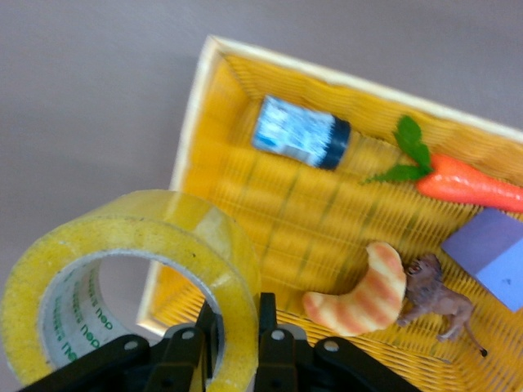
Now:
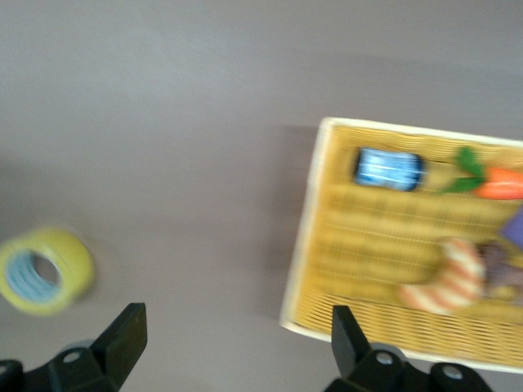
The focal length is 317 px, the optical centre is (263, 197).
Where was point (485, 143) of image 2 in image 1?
[431, 115]
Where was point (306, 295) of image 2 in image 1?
[181, 286]
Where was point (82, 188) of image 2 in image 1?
out of view
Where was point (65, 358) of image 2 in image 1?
on the gripper
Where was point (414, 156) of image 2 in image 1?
[336, 120]
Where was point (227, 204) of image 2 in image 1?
[93, 151]
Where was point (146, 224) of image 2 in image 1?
out of view
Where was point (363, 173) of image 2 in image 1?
[260, 131]
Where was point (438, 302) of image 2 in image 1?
[344, 321]
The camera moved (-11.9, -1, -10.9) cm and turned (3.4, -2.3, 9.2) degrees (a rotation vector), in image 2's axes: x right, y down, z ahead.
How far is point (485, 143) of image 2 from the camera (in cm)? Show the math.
In image 1: (431, 115)
Lens distortion: small
With the camera's turn undone = (431, 115) rotated by (-3.4, 2.3, -9.2) degrees = (431, 106)
Parallax in x = 431 - 485 = -54 px
Pixels from centre = 431 - 263 = 168 px
Depth = (focal length * move right - pixels from centre * move ahead) / parallax = (317 * (-11.9) - 168 * (-10.9)) / (-54) = (-3772.3 - (-1831.2)) / (-54) = -1941.1 / (-54) = 35.9 cm
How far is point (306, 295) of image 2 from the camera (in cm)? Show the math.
In image 1: (181, 286)
Lens distortion: small
With the camera's turn undone = (181, 286) rotated by (-3.4, 2.3, -9.2) degrees = (210, 317)
Parallax in x = 210 - 306 = -96 px
Pixels from centre = 210 - 263 = -53 px
Depth = (focal length * move right - pixels from centre * move ahead) / parallax = (317 * (-11.9) - (-53) * (-10.9)) / (-96) = (-3772.3 - 577.7) / (-96) = -4350 / (-96) = 45.3 cm
